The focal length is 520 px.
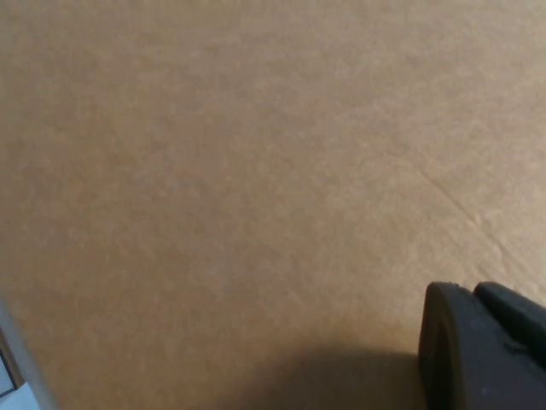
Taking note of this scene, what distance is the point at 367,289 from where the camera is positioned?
0.488ft

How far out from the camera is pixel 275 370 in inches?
5.23

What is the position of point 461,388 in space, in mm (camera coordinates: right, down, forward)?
(27, 26, 76)

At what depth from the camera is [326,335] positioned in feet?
0.458

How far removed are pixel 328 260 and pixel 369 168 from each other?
0.039 m

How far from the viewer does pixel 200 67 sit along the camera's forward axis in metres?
0.191

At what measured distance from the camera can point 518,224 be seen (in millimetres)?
168

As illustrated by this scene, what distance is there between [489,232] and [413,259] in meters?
0.029

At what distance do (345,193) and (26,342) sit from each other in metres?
0.099

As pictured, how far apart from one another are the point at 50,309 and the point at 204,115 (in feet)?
0.262

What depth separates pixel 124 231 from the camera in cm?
15.0

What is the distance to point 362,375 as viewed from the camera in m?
0.135

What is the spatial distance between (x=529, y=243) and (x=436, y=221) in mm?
30

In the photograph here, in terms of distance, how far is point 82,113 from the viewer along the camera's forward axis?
17.3 cm

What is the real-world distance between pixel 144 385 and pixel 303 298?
0.154 ft

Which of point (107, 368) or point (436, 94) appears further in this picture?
point (436, 94)

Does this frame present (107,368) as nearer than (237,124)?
Yes

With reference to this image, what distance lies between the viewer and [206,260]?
148 millimetres

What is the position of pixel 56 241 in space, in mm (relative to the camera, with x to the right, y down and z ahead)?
(-61, 9, 145)

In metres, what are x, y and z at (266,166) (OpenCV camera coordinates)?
(-0.003, -0.014, 0.169)
